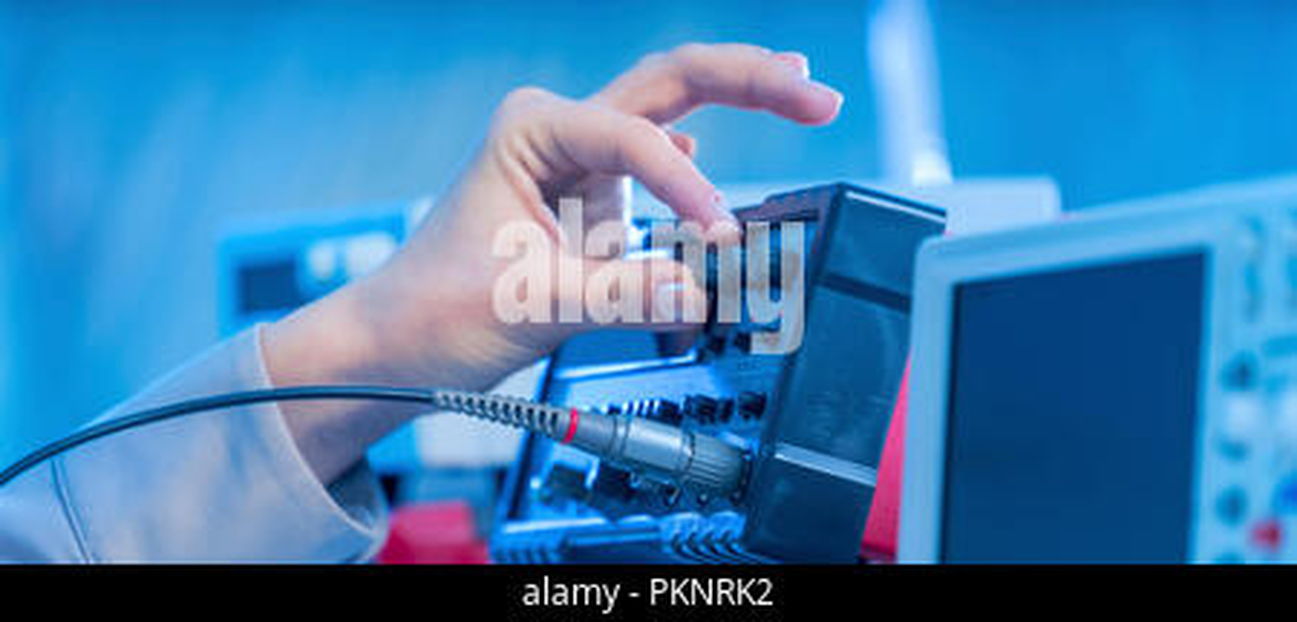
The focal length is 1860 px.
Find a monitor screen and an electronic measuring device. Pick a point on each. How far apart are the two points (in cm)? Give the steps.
Monitor screen: at (1073, 413), depth ~ 60.9 cm
Electronic measuring device: at (745, 410), depth ~ 73.7 cm
Difference in the image plane ~ 10.1 cm
Depth difference = 73.7 - 60.9 = 12.8 cm
Straight-line distance = sqrt(difference in the image plane**2 + depth difference**2) = sqrt(10.1**2 + 12.8**2) = 16.3 cm
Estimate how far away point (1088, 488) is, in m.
0.607
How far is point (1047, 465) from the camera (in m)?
0.617
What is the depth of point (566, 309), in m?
0.832
